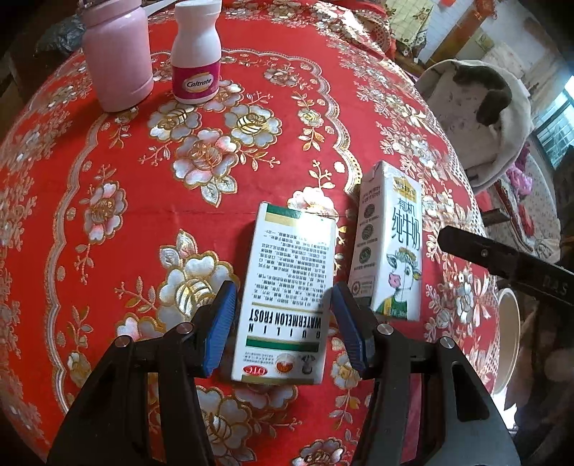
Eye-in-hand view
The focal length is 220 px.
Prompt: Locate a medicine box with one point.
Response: <287, 298>

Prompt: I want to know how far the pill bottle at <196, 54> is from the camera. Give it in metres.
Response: Its depth is about 0.129m.

